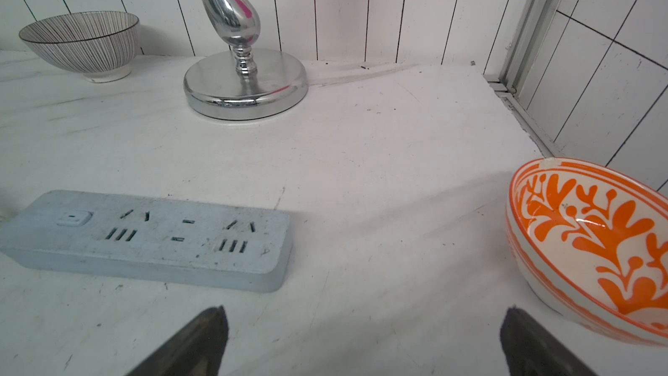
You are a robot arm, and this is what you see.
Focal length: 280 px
**Question:** How far are you from the small ribbed bowl seen at (88, 43)? Measure from the fingertips. (in meters)
**Answer:** ~0.419 metres

**Question:** How much approach distance remains between the fingertips and the power strip in meters?
**Answer:** ~0.078 metres

**Question:** To grab the power strip, do I steer left or right?
**Answer:** left

